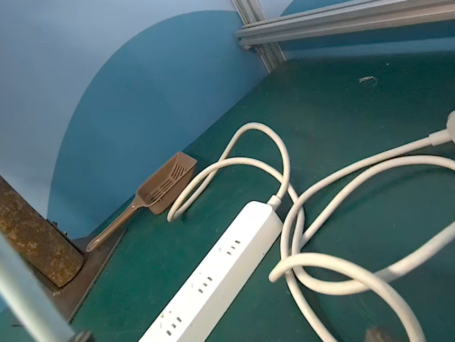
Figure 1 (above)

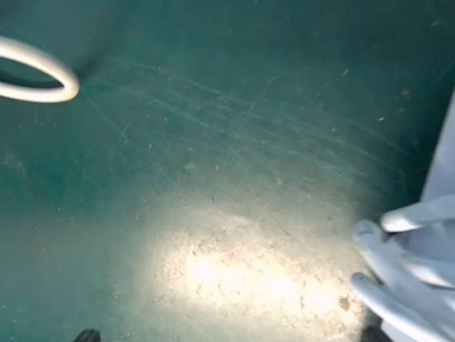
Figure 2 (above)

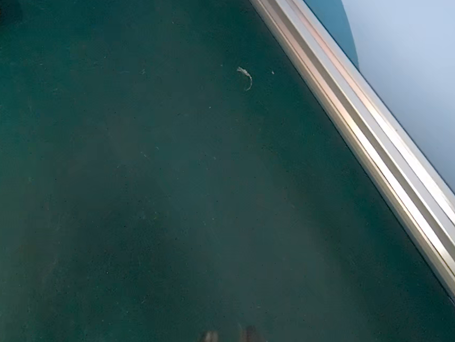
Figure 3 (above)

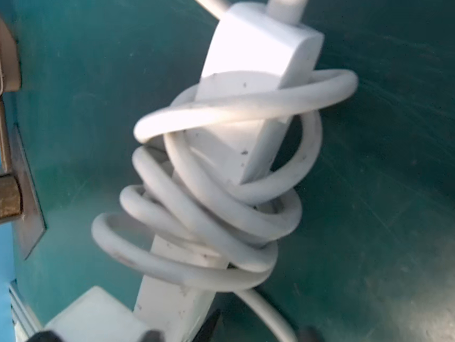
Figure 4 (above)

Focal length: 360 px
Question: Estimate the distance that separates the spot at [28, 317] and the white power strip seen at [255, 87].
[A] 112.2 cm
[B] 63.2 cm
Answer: [B]

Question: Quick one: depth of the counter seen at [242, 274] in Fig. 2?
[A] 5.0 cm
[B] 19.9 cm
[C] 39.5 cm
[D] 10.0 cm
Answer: [B]

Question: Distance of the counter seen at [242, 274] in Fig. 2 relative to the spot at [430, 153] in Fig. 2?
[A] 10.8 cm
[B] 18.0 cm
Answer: [A]

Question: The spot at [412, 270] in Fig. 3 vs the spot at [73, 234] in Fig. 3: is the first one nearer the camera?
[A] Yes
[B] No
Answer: [B]

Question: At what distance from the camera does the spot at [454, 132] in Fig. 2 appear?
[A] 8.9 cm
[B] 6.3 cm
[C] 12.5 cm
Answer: [C]

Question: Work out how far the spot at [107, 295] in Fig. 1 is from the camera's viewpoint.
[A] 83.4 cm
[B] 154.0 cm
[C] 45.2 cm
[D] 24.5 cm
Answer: [C]

